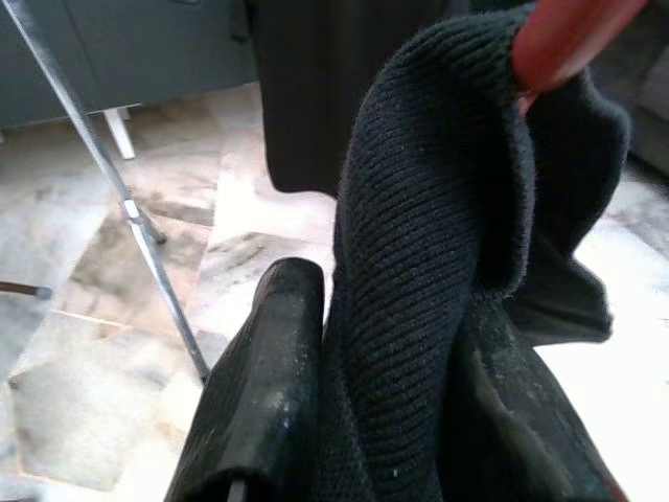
How far is the red hook seen at (564, 37) to pixel (106, 223), in cm? Format: JSON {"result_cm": 121.7}
Judging by depth only, is pixel (465, 355) nearer to the viewer than pixel (132, 328)? Format: JSON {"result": true}
Is the gap between the camera and the red hook seen at (564, 37) smaller than 12 centimetres? Format: JSON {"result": true}
